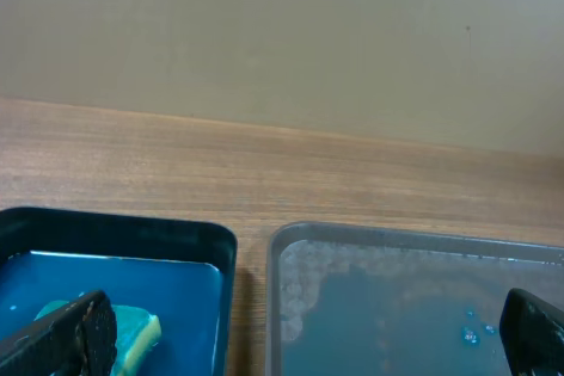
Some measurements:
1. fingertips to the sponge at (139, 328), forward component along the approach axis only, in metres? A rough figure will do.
0.10 m
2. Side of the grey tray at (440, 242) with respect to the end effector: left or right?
Right
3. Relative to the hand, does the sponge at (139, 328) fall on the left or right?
Left
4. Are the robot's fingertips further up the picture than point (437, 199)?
No
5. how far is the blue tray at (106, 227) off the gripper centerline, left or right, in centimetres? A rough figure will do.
16 cm left
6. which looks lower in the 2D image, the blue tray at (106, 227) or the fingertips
The fingertips
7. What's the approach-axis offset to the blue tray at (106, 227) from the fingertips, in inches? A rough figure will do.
7 in
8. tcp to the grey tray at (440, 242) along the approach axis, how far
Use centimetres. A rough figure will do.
27 cm
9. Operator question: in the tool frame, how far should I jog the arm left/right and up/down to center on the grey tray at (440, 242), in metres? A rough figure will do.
0.14 m right / 0.17 m down
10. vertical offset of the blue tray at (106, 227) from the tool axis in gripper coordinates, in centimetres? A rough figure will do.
10 cm down
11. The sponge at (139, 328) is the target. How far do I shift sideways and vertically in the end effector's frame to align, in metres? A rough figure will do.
0.10 m left / 0.12 m down
